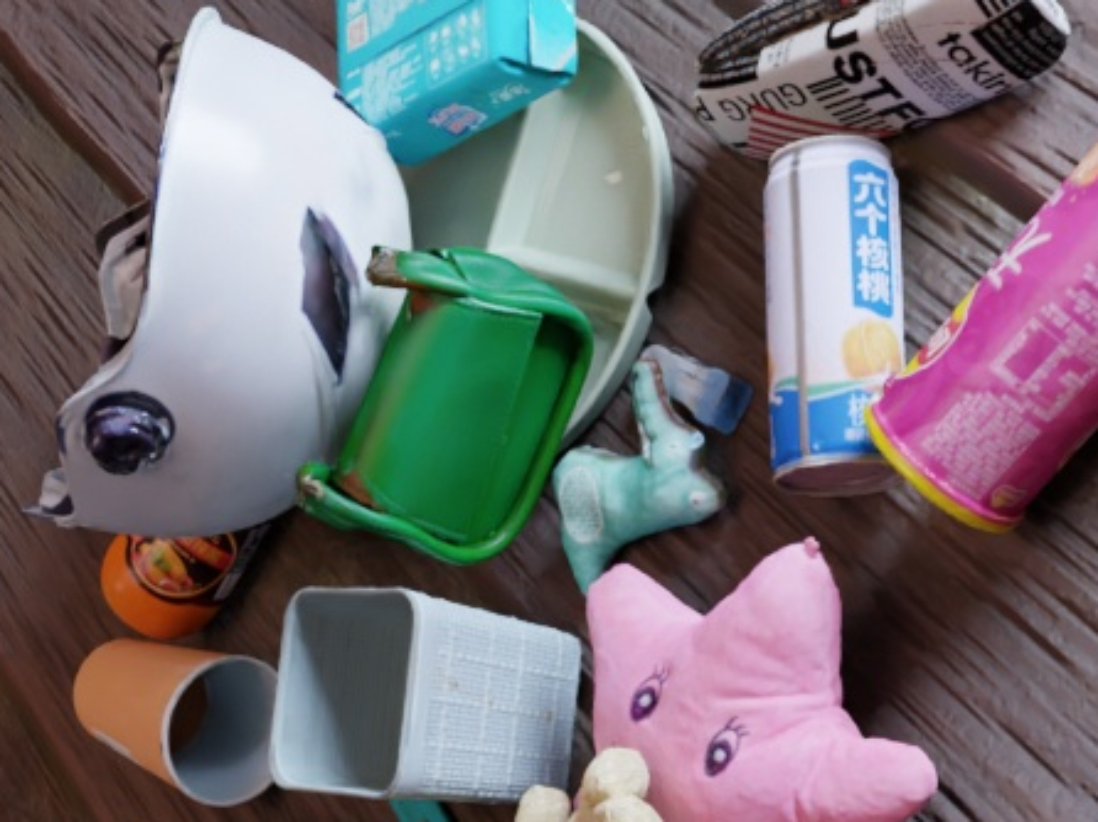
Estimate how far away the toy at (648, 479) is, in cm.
98.2
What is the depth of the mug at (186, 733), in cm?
119.1
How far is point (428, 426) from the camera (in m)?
0.95
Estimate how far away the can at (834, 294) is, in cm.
89.7
